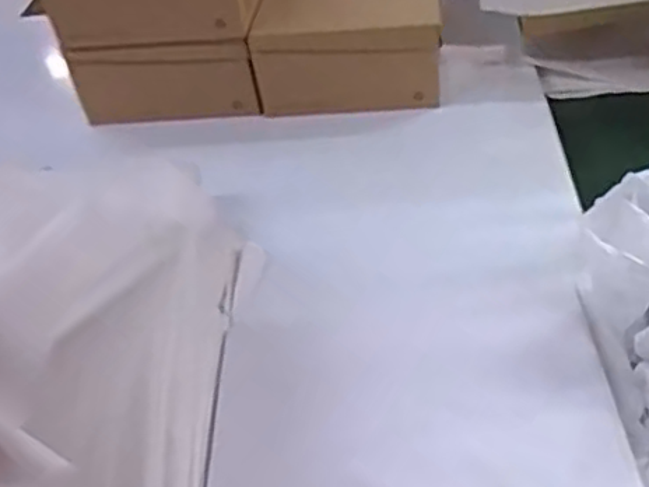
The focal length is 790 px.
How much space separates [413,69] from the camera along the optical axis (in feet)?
3.484

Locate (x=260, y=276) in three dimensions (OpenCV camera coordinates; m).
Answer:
(-0.068, 0.036, 0.898)

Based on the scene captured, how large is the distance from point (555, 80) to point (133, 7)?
2.004 ft

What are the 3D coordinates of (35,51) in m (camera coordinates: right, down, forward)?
(-0.682, -0.463, 1.981)

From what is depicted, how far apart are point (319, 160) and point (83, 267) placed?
0.554 metres

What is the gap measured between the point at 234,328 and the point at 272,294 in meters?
0.057

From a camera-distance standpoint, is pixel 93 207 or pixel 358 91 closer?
pixel 93 207

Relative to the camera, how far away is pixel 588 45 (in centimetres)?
112.4

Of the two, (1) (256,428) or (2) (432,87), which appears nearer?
(1) (256,428)

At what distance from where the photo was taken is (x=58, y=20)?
1.114m

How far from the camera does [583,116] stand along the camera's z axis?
1.140 metres

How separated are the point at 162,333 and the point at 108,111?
55.4 centimetres

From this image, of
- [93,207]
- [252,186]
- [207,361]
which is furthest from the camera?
[252,186]

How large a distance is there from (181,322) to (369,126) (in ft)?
1.510

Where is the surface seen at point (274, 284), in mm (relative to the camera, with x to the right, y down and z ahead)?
(-52, 44, 880)

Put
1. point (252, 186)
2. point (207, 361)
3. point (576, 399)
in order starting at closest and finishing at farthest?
point (576, 399)
point (207, 361)
point (252, 186)

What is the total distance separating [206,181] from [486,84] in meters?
0.527

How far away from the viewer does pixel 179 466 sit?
0.647 metres

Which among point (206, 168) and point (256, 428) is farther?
point (206, 168)

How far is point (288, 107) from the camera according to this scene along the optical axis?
3.731 ft

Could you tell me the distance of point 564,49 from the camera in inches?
44.53

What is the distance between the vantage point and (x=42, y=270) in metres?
0.515

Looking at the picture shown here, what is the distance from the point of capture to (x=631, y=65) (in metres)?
1.152
